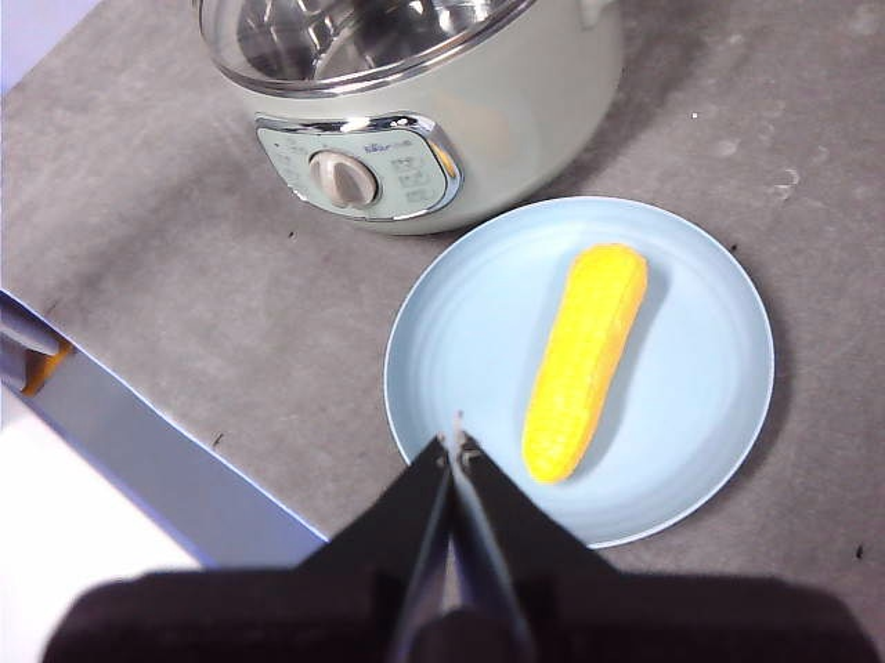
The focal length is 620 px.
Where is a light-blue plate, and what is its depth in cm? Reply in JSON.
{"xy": [686, 404], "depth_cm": 31.5}
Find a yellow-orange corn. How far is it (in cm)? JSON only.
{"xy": [606, 282], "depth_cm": 32.0}
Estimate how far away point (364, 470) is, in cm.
35.6
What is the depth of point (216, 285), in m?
0.46
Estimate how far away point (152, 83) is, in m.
0.62
